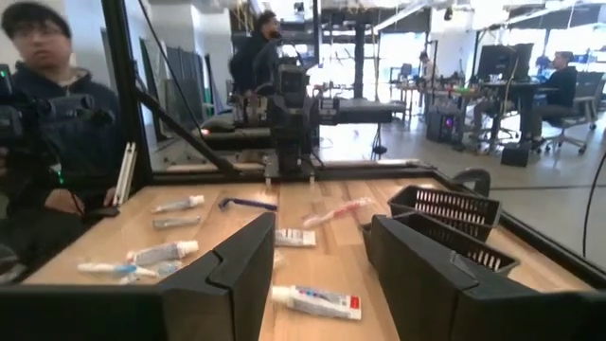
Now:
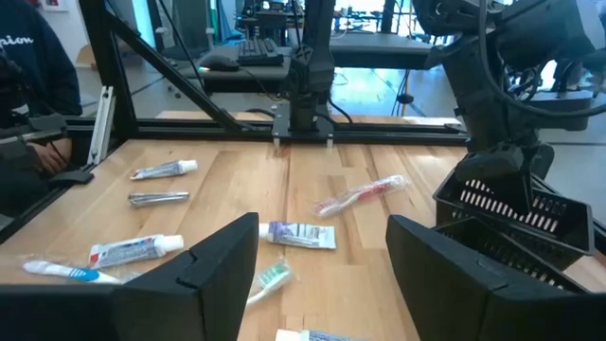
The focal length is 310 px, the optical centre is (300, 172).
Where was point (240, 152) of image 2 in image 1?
[239, 190]
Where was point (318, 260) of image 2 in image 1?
[302, 253]
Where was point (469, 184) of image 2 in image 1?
[419, 197]
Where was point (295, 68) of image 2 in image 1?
[281, 123]
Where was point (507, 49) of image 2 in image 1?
moved
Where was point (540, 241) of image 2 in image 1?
[462, 223]
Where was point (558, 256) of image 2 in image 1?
[476, 233]
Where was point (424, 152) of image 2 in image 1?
[390, 184]
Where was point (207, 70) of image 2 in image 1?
[208, 132]
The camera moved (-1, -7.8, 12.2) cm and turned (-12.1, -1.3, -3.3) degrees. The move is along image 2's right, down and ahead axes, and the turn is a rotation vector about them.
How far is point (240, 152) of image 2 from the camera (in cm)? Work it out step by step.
In image 1: (239, 190)
Lens distortion: small
Without the rotation = (239, 190) rotated by (12.1, 1.3, 3.3) degrees = (247, 121)
Parallax in y = 121 − 152 = -31 px
Pixels from centre = 121 − 172 = -51 px
Depth = (focal length × move down − pixels from centre × move ahead) / parallax = (310 × (-7.8) − (-51) × 12.2) / (-31) = (-2418 − (-622.2)) / (-31) = -1795.8 / (-31) = 57.9 cm
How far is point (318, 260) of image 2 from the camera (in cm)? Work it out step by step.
In image 1: (302, 253)
Lens distortion: small
Without the rotation = (302, 253) rotated by (12.1, 1.3, 3.3) degrees = (306, 186)
Parallax in y = 186 − 260 = -74 px
Pixels from centre = 186 − 172 = 14 px
Depth = (focal length × move down − pixels from centre × move ahead) / parallax = (310 × (-7.8) − 14 × 12.2) / (-74) = (-2418 − 170.8) / (-74) = -2588.8 / (-74) = 35.0 cm
